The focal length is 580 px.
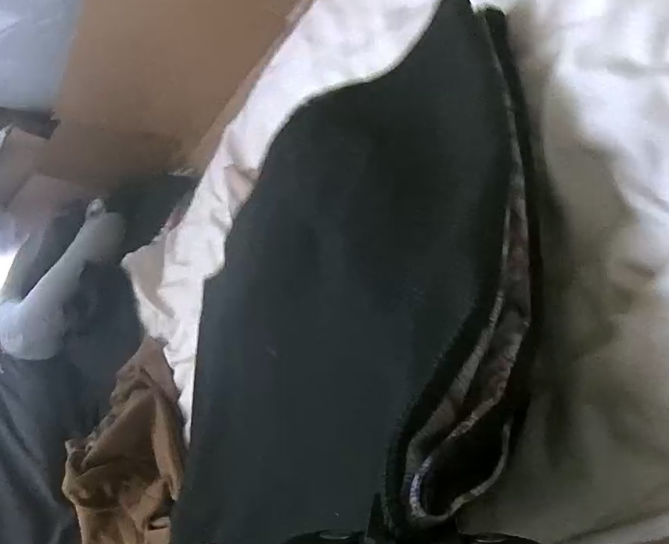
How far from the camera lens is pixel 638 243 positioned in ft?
0.536

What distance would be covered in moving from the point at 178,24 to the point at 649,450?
2.075ft

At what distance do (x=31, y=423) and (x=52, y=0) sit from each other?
59.8 centimetres

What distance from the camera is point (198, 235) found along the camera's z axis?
2.022 ft

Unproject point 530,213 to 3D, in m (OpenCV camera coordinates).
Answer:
(0.064, -0.021, 0.187)

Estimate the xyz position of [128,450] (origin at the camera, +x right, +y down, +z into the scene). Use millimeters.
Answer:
(-227, 182, 583)

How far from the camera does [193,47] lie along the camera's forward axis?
64.5 cm

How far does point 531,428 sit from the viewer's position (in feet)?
0.594

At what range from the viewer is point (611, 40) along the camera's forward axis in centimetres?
19.1

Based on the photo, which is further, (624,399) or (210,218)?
(210,218)

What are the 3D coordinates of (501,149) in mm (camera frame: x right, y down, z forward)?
(56, -43, 192)

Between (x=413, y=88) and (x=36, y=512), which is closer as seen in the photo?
(x=413, y=88)

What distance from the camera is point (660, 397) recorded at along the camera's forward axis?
14.3 cm

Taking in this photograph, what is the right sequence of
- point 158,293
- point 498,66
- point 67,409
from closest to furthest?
point 498,66
point 158,293
point 67,409

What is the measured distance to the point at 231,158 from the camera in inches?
21.84

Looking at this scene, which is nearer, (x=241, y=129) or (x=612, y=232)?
(x=612, y=232)

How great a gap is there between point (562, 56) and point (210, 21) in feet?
1.625

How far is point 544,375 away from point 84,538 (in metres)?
0.674

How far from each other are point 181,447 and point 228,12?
1.509 feet

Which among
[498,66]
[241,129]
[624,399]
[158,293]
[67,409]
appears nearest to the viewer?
[624,399]

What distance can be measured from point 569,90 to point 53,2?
0.640 m

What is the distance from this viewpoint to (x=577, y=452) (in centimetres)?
16.3

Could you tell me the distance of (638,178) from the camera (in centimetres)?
16.9
